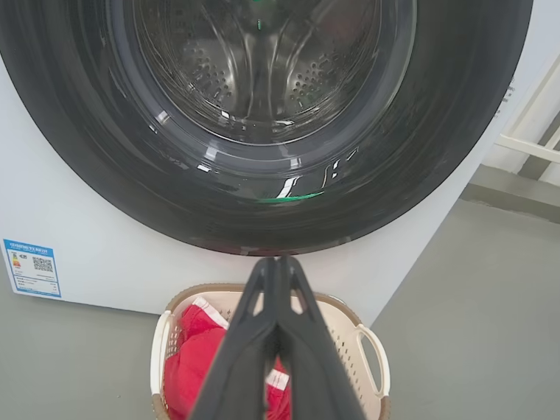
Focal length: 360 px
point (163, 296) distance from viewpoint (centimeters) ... 58.8
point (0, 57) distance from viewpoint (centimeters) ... 37.7
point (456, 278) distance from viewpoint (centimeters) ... 100.9
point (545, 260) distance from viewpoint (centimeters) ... 124.9
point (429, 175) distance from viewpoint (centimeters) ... 42.5
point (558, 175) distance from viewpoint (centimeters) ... 170.3
